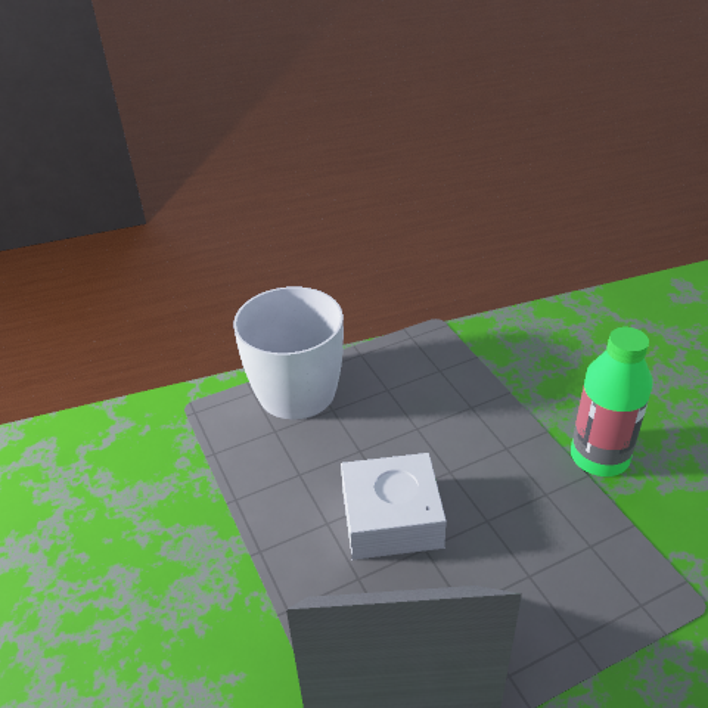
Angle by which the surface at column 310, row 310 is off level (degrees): 87
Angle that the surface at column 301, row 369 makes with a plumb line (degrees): 3
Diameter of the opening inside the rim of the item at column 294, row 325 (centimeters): 9.5
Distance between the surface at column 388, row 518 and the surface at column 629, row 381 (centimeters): 21.9
